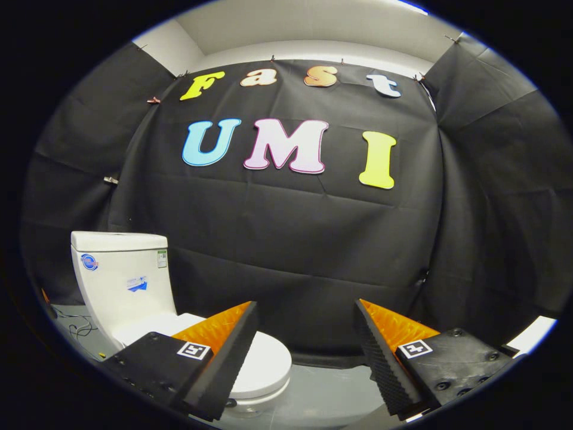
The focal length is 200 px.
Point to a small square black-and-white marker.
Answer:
(194, 350)

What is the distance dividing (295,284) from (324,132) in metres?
0.773

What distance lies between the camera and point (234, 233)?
2.683 ft

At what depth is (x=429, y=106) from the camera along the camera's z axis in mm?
726

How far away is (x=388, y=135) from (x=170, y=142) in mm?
1223

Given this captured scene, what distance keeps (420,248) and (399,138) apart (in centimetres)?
58.9

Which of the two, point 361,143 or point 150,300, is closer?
point 150,300

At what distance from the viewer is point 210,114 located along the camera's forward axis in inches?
37.71

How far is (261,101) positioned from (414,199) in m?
0.963

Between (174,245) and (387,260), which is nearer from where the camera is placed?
(387,260)

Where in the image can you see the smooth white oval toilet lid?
(267, 364)

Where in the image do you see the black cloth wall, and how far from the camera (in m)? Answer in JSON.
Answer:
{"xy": [303, 239], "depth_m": 0.764}

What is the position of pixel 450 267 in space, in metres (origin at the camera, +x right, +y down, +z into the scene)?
(0.662, 0.242, 0.559)

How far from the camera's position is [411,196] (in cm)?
71.1

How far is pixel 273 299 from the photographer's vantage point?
0.748 m

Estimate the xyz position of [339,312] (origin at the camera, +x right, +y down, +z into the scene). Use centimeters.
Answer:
(20.9, 46.3, 69.4)

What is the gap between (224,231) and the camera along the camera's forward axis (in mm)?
828

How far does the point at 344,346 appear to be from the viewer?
664 millimetres

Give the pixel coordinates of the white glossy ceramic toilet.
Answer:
[121, 286]

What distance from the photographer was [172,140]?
98.4cm

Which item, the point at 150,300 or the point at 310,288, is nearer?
the point at 150,300
